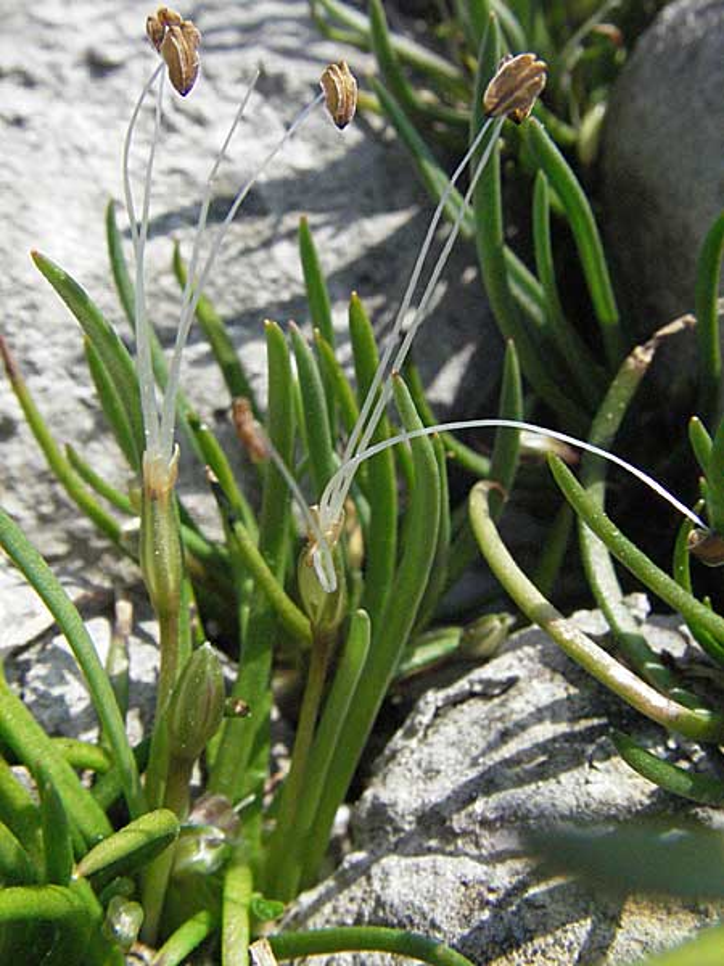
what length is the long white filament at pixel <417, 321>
1.2 centimeters
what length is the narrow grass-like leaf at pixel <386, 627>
1.5 centimeters
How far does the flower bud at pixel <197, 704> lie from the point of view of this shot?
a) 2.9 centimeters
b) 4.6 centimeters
b
